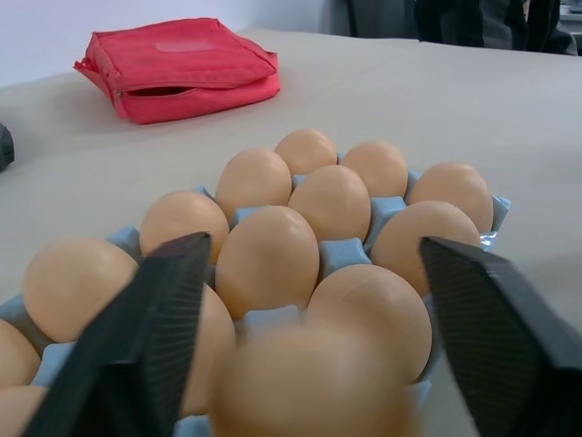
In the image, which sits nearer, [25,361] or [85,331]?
[85,331]

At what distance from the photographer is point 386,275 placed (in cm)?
13.4

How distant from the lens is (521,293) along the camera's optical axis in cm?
6.9

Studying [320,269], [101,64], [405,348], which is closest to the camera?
[405,348]

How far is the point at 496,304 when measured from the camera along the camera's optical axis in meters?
0.068

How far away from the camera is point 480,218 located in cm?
18.6

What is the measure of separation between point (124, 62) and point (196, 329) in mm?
407

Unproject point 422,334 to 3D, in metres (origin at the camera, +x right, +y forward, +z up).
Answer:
(0.040, 0.118, -0.035)

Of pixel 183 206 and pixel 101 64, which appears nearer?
pixel 183 206

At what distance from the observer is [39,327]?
13.8 cm

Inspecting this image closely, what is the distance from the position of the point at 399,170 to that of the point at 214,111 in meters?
0.284

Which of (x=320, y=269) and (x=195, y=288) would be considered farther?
(x=320, y=269)

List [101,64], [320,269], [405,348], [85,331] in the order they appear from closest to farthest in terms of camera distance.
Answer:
[85,331] < [405,348] < [320,269] < [101,64]

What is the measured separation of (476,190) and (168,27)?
51.0cm

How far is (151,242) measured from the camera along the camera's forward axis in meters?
0.167

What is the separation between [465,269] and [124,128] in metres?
0.406

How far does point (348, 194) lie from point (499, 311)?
12.0cm

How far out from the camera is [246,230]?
156 mm

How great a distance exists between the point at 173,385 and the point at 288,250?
8.2 cm

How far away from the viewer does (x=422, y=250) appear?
10.3 cm

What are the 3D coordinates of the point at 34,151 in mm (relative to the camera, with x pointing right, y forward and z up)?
(-241, 362, 63)

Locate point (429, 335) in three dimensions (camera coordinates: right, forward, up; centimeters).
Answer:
(4.3, 12.0, -3.6)

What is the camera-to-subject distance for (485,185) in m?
0.197
